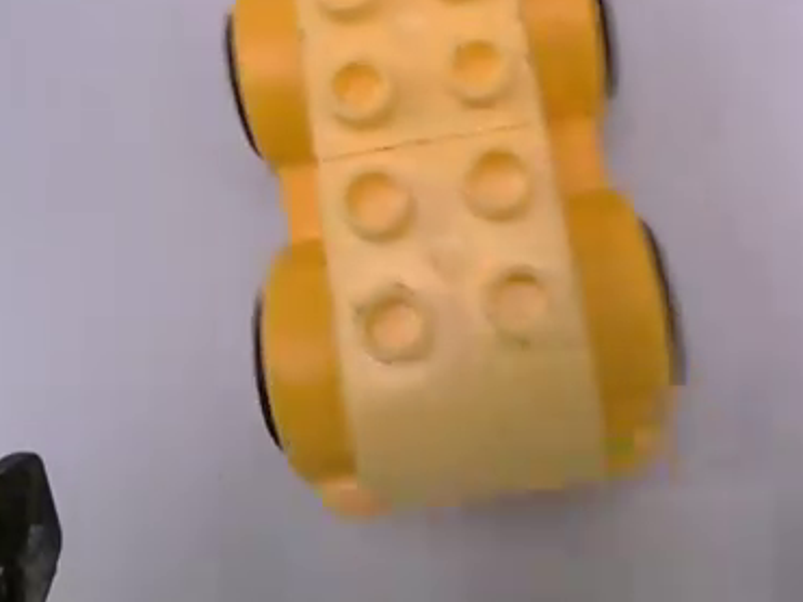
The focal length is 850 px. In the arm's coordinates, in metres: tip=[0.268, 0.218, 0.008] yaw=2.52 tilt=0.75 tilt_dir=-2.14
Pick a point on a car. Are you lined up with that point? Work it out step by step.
Car: at (442, 202)
Going straight down, the gripper lands at: (477, 490)
Error right in the image ~ -0.004 m
Error up in the image ~ 0.036 m
Image right, in the arm's axes = (cos(yaw), sin(yaw)) = (cos(2.52), sin(2.52)) = (-0.813, 0.582)
Image up, in the arm's axes = (-sin(yaw), cos(yaw)) = (-0.582, -0.813)
Move = error right * image right + error up * image up = -0.004 * (-0.813, 0.582) + 0.036 * (-0.582, -0.813) = (-0.018, -0.032) m
Target = tip + move = (0.268, 0.218) + (-0.018, -0.032) = (0.250, 0.186) m
Distance to move = sqrt((-0.018)**2 + (-0.032)**2) = 0.037 m
Lined up (within 0.02 m)? 0.037 >= 0.02, so no
